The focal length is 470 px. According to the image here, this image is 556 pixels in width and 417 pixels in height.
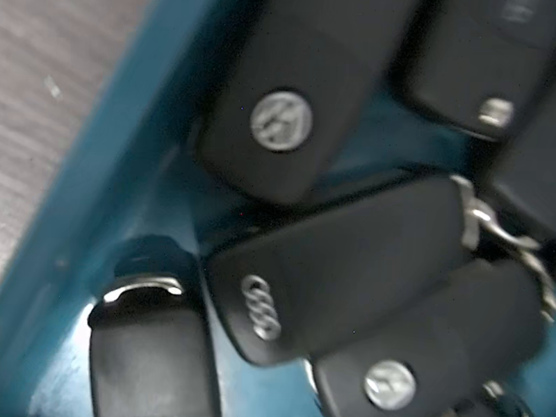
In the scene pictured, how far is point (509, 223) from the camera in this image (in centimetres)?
13.3

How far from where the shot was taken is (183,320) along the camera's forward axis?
4.29 inches

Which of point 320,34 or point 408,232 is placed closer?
point 320,34

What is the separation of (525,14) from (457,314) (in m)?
0.066

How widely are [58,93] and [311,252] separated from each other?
0.072 meters

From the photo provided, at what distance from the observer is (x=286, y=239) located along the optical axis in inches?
4.45

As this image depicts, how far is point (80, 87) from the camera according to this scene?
0.109m

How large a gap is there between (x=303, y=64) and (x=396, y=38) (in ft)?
0.068

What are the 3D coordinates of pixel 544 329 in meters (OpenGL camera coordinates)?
(0.065, -0.029, -0.141)

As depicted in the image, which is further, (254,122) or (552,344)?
(552,344)

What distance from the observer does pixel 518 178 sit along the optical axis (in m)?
0.124

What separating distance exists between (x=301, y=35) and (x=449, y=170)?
2.27 inches

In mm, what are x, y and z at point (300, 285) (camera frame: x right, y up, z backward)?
(4, -17, -116)

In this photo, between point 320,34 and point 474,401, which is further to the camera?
point 474,401

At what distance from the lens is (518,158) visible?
0.402ft

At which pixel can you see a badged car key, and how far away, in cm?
(156, 407), 11.2 cm

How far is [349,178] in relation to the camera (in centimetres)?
12.7

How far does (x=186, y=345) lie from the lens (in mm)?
111
